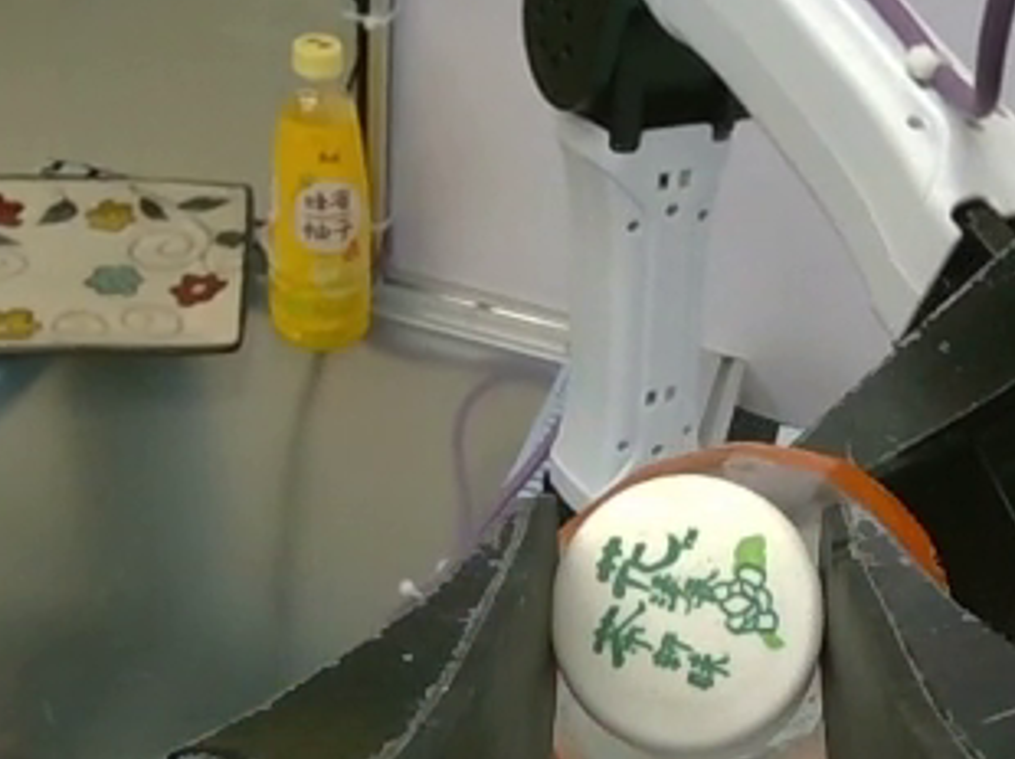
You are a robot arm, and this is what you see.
- Suppose the lens faces south horizontally: is the white cap @ <692, 603> more to the east or west of the image centre?
[A] west
[B] east
- A
- A rangefinder aimed at the yellow bottle @ <319, 292> accidentally measured the white cap @ <692, 603> instead. Is the resulting reading for the yellow bottle @ <319, 292> too high or too low?
[A] too low
[B] too high
- A
- If a cloth were dragged sideways across the view toward the left, which would be the final one it met, the white cap @ <692, 603> or the yellow bottle @ <319, 292>?
[A] the yellow bottle
[B] the white cap
- A
- If detections are sorted by top-left-origin y in descending order, which comes first, the yellow bottle @ <319, 292> or the white cap @ <692, 603>?
[A] the yellow bottle
[B] the white cap
- B
- In pixel coordinates where y counts downward from the top row, which of the white cap @ <692, 603> or the yellow bottle @ <319, 292> has the larger y value?
[A] the yellow bottle
[B] the white cap
- B
- Moving the yellow bottle @ <319, 292> which way, right or left, would make it less off-centre in the picture?
[A] right
[B] left
- A
